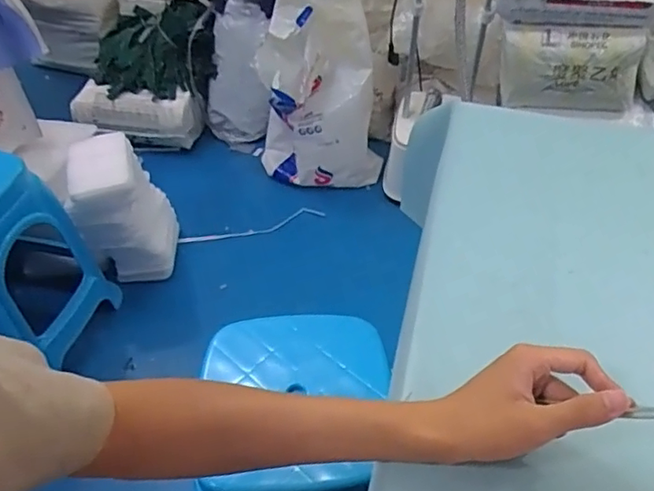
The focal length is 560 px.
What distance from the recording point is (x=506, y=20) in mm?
1418

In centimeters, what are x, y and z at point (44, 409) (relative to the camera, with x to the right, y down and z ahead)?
(-17.4, 10.1, 36.3)

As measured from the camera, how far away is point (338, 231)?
1.699 metres

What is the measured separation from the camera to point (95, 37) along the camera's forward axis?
7.034 feet

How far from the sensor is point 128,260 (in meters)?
1.484

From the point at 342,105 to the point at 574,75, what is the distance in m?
0.649

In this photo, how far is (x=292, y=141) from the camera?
179.7cm

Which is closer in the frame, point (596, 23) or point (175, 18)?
point (596, 23)

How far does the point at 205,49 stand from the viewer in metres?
1.858

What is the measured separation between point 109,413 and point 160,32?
176.0cm

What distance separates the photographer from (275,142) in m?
1.847

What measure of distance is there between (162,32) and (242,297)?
97.4 cm

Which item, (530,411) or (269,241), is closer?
(530,411)

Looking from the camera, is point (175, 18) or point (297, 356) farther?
point (175, 18)

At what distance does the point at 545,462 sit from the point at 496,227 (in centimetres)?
25.7

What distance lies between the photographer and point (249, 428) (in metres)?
0.423

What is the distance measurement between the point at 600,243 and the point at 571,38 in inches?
37.82

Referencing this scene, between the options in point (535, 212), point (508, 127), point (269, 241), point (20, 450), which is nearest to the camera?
point (20, 450)

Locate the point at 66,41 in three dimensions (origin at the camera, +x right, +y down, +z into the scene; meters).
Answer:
(-0.971, -0.766, 2.161)

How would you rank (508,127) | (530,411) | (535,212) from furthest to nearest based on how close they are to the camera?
(508,127)
(535,212)
(530,411)

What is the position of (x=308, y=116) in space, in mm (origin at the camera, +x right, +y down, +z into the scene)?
(-53, -395, 1719)

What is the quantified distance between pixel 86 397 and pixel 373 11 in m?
1.623

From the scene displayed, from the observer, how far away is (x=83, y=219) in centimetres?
132.1
